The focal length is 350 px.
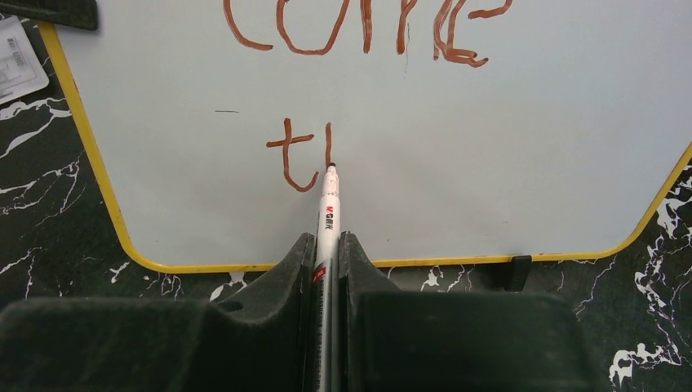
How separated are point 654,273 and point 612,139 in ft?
0.555

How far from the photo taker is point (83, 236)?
0.806 feet

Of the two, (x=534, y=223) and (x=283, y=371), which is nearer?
(x=283, y=371)

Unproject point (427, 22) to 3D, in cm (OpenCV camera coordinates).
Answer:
(3.7, -8.1, 16.1)

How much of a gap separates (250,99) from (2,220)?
213 millimetres

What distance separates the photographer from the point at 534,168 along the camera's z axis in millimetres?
207

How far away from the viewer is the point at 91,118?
16.6cm

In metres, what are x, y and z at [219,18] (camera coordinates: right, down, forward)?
(-0.055, -0.078, 0.151)

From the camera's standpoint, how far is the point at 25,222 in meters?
0.244

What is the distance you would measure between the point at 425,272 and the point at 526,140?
12.0 centimetres

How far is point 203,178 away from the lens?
0.637 ft

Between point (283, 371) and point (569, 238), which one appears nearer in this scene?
point (283, 371)

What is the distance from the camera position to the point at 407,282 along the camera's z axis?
0.263m

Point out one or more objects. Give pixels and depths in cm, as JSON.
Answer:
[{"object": "white marker", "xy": [329, 208], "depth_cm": 15.6}]

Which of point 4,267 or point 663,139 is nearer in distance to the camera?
point 663,139

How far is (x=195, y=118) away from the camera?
0.576 feet

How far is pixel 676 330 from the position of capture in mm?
275

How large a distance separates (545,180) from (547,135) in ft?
0.100
